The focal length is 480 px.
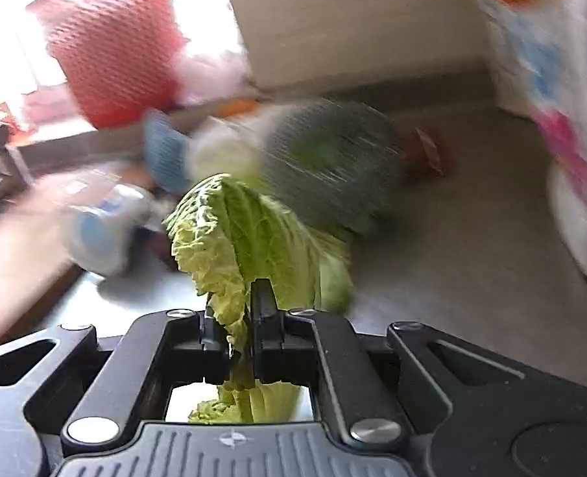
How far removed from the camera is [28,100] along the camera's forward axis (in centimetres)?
82.6

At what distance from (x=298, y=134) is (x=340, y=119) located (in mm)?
40

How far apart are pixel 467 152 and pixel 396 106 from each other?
0.308 feet

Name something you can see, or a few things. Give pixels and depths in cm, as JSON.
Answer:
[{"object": "cabbage leaf", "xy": [246, 236], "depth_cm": 13.7}]

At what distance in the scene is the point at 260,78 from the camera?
0.522m

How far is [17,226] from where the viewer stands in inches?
23.36

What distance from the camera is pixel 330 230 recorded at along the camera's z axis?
357mm

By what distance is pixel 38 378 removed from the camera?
0.067 metres

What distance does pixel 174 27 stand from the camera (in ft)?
1.821

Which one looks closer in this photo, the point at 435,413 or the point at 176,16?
the point at 435,413

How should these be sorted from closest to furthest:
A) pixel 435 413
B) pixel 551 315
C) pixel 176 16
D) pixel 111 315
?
pixel 435 413, pixel 551 315, pixel 111 315, pixel 176 16

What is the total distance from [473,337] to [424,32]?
302 millimetres

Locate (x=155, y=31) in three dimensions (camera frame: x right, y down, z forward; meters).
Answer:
(-0.165, -0.249, 0.529)

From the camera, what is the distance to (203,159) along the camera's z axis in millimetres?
413

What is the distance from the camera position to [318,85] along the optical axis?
50.4 centimetres

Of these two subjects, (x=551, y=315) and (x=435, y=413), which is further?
(x=551, y=315)

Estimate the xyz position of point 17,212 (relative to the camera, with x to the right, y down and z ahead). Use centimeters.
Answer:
(-40.6, -3.0, 63.2)

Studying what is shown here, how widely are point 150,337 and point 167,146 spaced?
0.421 meters
